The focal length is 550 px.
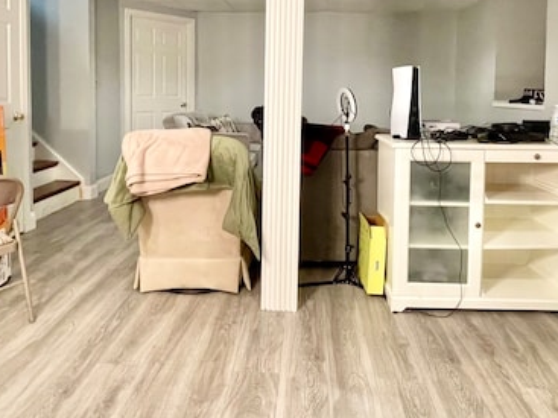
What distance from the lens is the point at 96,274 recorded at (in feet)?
11.1

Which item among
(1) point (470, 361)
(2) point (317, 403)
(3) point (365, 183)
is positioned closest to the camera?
(2) point (317, 403)

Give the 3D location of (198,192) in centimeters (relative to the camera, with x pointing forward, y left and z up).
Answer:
(296, 44, 9)

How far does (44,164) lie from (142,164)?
2.80 metres

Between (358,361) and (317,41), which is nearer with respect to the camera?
(358,361)

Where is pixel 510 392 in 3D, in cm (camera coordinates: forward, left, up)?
(223, -85, -68)

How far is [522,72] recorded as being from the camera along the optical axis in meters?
5.75

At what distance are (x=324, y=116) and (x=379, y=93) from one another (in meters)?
0.75

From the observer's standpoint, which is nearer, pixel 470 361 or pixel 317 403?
pixel 317 403

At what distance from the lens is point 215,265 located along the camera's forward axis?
3076mm

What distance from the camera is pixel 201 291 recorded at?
3.15m

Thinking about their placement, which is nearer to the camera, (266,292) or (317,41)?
(266,292)

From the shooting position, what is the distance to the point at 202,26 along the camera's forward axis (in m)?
6.88

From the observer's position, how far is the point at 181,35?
667 cm

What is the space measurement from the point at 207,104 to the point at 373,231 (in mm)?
4490

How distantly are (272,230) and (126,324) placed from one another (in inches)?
34.1

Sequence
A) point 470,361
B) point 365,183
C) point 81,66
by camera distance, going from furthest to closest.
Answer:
point 81,66
point 365,183
point 470,361

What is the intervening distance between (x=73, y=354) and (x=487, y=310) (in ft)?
6.78

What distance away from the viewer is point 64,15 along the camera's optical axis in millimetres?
5018

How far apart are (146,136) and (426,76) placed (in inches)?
204

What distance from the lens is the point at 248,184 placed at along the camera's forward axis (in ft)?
9.43

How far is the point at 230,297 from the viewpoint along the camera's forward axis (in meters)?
3.10

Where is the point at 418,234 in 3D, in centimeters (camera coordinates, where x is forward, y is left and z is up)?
(297, -71, -13)
